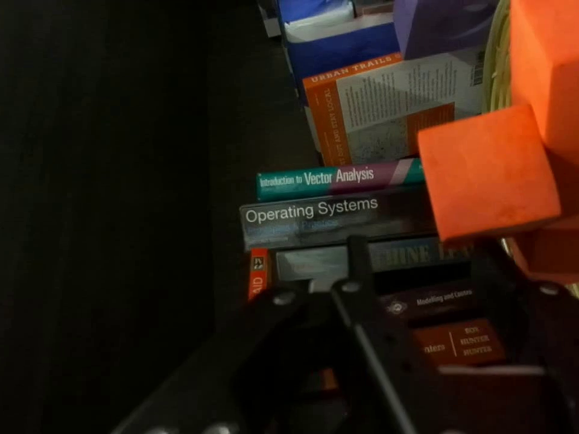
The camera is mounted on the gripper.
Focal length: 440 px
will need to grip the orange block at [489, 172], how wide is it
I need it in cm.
3.6 centimetres
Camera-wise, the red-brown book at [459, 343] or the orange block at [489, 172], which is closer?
the orange block
